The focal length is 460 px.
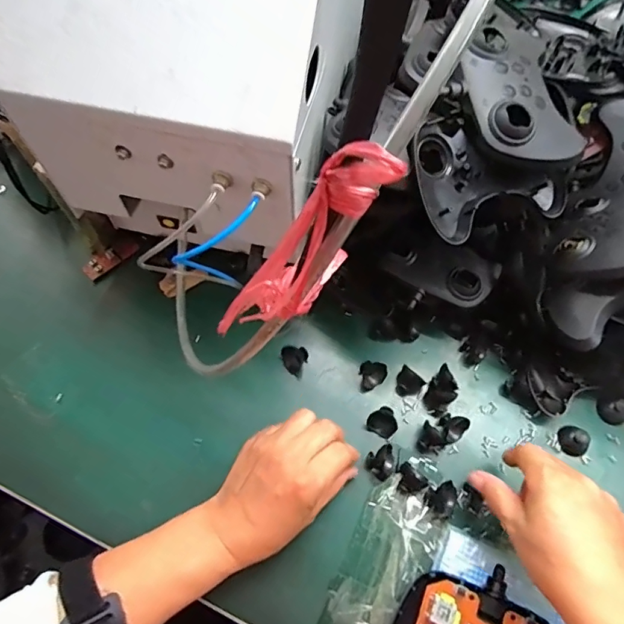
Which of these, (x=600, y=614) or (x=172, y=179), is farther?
(x=172, y=179)

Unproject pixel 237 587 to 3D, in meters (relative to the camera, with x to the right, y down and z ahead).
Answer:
(-0.057, 0.210, 0.349)

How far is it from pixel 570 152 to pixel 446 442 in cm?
25.2

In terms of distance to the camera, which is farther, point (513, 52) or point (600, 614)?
point (513, 52)

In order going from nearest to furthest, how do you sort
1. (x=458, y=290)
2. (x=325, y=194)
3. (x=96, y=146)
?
(x=325, y=194)
(x=96, y=146)
(x=458, y=290)

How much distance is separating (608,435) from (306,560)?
0.29 m

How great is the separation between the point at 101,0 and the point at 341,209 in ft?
0.76

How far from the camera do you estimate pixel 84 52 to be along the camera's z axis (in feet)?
0.97

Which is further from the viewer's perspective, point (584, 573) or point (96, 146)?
point (96, 146)

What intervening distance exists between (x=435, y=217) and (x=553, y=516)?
0.690 feet

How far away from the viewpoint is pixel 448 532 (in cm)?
36.9

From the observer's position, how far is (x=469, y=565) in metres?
0.35

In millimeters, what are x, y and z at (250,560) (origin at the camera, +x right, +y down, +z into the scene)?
(-45, 182, 335)

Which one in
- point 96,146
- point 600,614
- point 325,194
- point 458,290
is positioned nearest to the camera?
point 325,194

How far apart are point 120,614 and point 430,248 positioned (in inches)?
14.59

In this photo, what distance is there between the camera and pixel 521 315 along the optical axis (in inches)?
17.55

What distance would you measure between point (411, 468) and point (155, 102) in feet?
1.13

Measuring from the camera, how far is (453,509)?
38.5cm

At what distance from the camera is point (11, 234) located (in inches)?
20.87

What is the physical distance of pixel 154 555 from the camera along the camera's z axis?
0.32m

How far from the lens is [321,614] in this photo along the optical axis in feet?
1.15

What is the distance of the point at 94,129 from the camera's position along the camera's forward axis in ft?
1.05

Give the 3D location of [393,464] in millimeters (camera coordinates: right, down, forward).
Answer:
(72, 134, 401)
